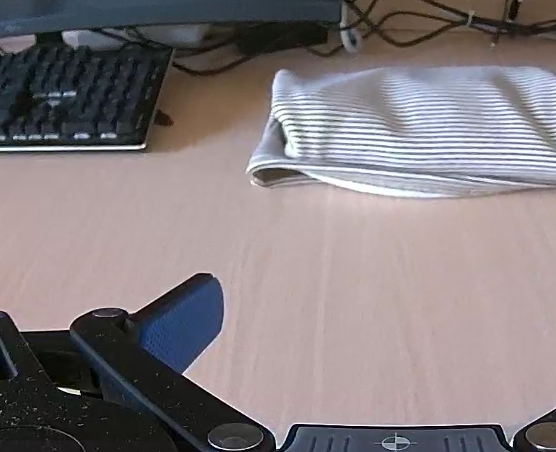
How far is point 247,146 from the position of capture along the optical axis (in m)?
0.461

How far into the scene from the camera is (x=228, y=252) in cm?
35.6

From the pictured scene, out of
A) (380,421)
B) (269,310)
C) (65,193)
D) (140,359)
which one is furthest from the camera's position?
(65,193)

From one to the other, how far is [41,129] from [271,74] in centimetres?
25.8

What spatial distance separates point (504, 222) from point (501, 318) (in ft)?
0.304

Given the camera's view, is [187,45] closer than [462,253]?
No

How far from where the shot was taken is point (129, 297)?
0.333 metres

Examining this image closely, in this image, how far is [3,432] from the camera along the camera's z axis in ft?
0.210

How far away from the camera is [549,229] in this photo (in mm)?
339

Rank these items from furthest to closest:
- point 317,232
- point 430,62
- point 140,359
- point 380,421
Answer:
point 430,62, point 317,232, point 380,421, point 140,359

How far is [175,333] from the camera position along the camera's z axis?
115 millimetres

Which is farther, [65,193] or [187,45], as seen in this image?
[187,45]

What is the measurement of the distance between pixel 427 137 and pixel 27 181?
13.37 inches

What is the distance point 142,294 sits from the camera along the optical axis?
13.16 inches

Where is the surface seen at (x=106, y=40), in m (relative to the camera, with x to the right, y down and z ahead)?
(-0.210, -0.207, 0.588)

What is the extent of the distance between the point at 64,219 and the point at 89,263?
0.059 m

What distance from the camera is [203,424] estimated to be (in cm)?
7.0

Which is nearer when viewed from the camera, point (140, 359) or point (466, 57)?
point (140, 359)

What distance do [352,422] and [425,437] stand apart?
0.205m

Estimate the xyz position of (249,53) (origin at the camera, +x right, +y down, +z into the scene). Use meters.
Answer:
(-0.039, -0.203, 0.623)

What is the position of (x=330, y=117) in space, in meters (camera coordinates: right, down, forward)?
(0.036, -0.075, 0.368)

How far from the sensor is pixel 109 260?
0.361 m

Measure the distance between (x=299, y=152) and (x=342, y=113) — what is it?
0.135ft
